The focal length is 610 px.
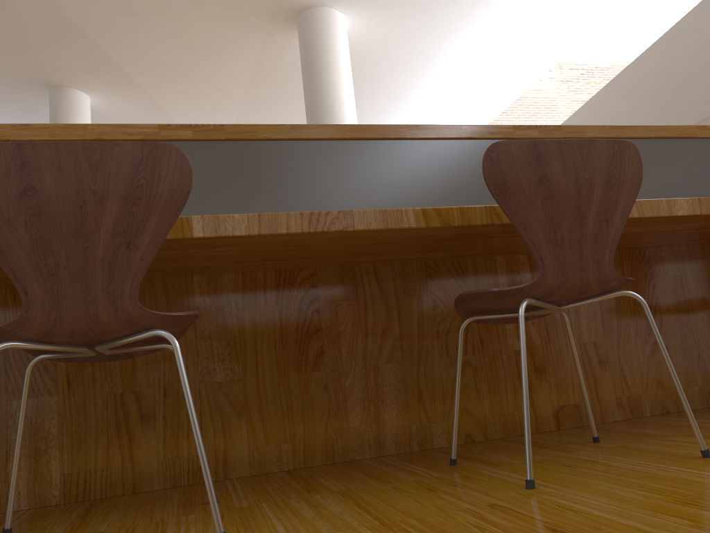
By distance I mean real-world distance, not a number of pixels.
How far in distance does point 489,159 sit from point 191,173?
0.60 metres

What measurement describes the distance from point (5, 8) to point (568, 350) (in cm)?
561

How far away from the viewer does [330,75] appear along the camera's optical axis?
200 inches

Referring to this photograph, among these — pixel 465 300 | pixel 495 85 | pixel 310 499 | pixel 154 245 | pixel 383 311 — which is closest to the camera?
pixel 154 245

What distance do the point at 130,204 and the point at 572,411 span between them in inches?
58.8

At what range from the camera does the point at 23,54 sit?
6.16 metres

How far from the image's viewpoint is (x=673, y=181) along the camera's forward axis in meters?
2.26

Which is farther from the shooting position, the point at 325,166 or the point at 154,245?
the point at 325,166

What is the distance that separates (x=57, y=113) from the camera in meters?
6.78

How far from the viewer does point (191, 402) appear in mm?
1041

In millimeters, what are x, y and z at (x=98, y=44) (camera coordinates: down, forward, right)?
(-2104, 5821, -2425)

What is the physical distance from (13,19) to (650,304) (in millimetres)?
5799

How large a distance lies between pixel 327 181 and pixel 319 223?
0.58 meters

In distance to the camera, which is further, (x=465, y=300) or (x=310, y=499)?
(x=465, y=300)

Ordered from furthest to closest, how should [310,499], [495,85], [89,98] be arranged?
[89,98], [495,85], [310,499]

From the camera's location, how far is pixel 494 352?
1904 millimetres

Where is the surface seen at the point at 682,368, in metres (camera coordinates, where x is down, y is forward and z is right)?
(0.34, 2.07, 1.10)

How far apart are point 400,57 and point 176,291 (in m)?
4.83

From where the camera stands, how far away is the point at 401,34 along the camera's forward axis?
556cm

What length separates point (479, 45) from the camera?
18.8 feet

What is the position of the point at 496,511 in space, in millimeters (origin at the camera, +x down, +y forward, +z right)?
(401, 1009, 233)

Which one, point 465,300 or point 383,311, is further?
point 383,311

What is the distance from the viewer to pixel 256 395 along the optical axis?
1.70 meters
